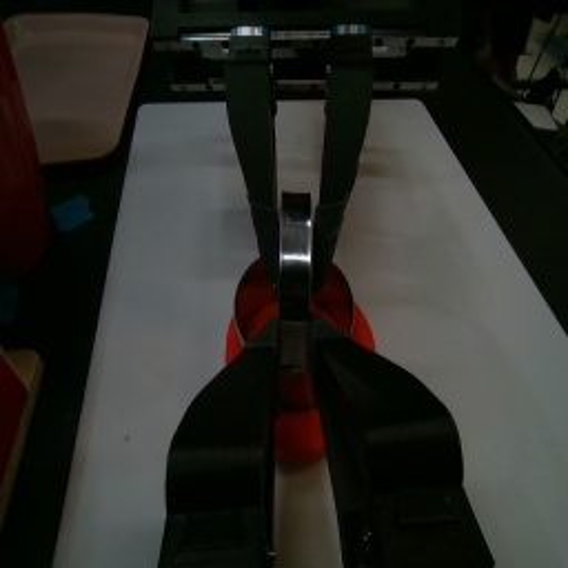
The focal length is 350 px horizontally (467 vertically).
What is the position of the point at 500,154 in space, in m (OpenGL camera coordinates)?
(0.175, 0.079, -0.277)

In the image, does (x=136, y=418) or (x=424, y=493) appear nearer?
(x=424, y=493)

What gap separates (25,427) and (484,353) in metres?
0.223

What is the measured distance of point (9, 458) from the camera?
0.140m

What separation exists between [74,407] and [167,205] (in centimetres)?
10.3

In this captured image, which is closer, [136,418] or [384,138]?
[136,418]

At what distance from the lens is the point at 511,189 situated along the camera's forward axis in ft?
0.840

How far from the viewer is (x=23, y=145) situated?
0.611 feet

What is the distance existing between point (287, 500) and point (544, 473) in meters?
0.118

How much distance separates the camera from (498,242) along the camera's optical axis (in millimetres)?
226

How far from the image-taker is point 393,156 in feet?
0.859

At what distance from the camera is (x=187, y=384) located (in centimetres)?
16.2

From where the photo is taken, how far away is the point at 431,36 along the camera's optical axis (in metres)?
0.148

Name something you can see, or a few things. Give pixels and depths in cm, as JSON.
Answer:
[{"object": "white cutting board", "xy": [191, 267], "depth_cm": 19.5}]

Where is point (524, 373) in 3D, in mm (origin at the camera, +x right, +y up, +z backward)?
(126, -35, -180)

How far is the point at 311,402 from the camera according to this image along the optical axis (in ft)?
0.484

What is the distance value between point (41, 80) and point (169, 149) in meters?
0.129

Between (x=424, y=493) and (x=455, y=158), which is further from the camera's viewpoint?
(x=455, y=158)
